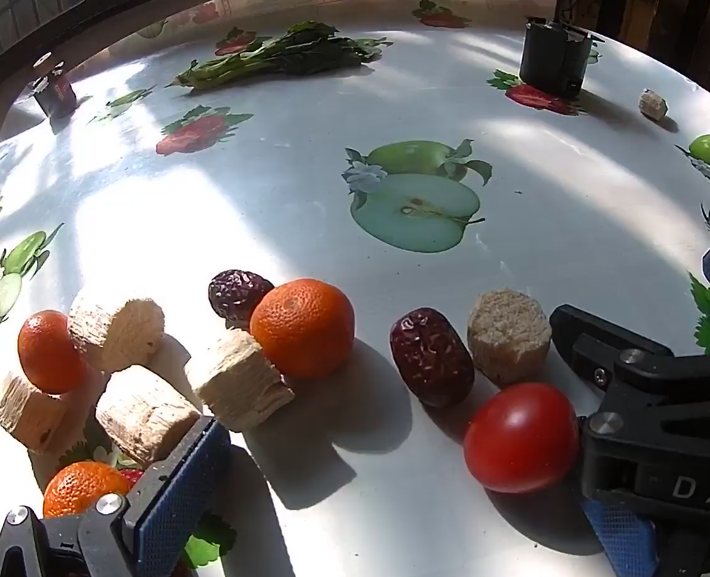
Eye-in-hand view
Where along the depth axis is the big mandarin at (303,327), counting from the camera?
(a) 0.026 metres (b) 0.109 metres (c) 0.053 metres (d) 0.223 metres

b

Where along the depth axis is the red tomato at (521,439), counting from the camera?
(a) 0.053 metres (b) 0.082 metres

b

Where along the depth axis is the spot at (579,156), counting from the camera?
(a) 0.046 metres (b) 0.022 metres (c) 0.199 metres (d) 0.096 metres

c

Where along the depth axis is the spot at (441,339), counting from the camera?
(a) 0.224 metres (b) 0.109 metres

b

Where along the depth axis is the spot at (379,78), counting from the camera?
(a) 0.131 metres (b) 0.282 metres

b

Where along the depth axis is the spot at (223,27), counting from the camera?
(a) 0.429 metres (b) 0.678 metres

a

